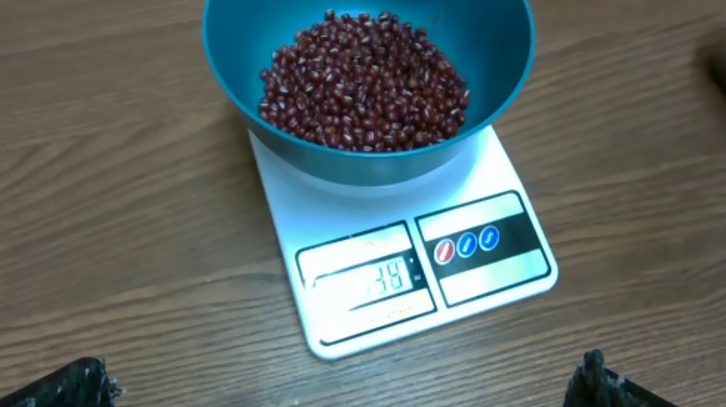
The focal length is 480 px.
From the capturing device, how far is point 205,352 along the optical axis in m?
0.27

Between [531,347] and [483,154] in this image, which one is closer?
[531,347]

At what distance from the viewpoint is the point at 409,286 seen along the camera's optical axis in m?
0.27

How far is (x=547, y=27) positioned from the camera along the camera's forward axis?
15.57 inches

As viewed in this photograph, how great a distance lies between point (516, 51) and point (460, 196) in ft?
0.29

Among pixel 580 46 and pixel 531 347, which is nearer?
pixel 531 347

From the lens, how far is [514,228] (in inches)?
11.46

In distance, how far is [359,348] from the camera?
0.850ft

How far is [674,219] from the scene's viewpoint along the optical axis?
322 millimetres

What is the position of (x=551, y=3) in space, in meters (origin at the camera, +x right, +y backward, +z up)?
(0.157, -0.408, 0.166)

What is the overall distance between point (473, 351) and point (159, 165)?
0.760 ft

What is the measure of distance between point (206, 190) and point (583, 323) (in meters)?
0.25

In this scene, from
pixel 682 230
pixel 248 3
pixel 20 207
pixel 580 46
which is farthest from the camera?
pixel 580 46

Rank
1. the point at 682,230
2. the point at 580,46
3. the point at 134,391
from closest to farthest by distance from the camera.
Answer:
the point at 134,391
the point at 682,230
the point at 580,46

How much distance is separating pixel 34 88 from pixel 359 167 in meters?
0.27

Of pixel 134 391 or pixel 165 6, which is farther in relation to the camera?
pixel 165 6

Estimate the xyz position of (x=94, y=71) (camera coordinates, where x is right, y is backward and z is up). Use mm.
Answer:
(-198, -349, 97)

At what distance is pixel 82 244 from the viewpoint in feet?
0.95

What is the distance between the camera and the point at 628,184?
0.33 meters

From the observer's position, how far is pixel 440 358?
272mm

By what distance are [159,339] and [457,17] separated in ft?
0.86

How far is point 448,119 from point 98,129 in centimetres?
23.6

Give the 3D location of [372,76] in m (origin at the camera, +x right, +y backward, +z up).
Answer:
(0.006, -0.289, 0.075)
